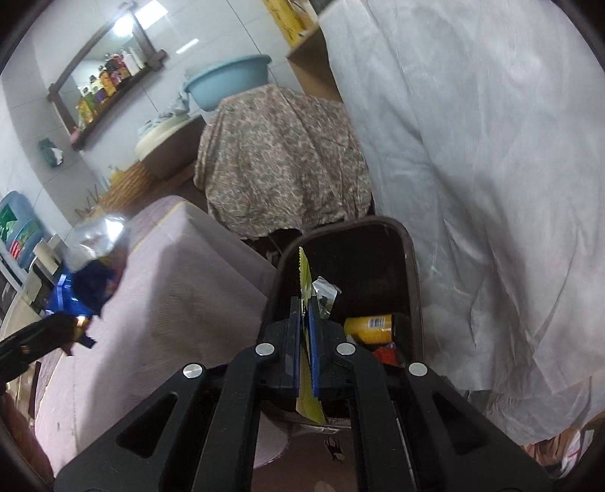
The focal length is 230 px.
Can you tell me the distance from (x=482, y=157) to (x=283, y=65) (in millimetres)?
1102

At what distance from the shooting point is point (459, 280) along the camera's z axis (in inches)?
14.52

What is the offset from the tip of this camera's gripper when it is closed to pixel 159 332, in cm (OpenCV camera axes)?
(-11.8, 3.5, 2.2)

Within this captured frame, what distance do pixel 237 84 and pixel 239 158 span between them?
26.7 cm

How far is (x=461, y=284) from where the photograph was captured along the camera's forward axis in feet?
1.179

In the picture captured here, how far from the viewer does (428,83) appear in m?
0.181

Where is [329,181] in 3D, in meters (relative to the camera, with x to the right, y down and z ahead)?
(0.087, -0.212, 0.758)

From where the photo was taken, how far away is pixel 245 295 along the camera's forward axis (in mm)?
305

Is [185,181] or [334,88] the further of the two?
[334,88]

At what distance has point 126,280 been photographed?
0.768ft

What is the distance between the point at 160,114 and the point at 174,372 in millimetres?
826

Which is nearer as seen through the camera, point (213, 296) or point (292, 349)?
point (292, 349)

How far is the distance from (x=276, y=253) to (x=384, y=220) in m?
0.650

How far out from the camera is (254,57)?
0.579 m

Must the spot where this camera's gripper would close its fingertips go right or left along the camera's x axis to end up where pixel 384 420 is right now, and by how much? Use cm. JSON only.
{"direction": "right", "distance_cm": 2.0}

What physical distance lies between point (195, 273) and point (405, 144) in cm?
36.1

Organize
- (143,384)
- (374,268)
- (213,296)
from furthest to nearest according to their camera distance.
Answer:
(374,268) → (213,296) → (143,384)

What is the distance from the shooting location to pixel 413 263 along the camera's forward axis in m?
0.261

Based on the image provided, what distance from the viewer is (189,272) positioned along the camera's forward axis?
0.716 ft

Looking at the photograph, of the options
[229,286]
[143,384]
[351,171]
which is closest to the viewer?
[143,384]

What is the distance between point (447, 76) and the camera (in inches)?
5.91

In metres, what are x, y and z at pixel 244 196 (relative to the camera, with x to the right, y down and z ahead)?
(-0.200, -0.162, 0.758)

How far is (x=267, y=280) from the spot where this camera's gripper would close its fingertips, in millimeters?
259

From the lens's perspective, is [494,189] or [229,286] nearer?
[494,189]

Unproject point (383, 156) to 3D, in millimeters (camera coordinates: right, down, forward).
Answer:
(152, -168, 406)

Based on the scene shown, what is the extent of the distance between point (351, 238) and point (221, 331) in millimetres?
246

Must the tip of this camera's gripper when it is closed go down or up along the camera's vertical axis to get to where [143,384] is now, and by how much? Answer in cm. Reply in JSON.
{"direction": "down", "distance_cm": 6.3}
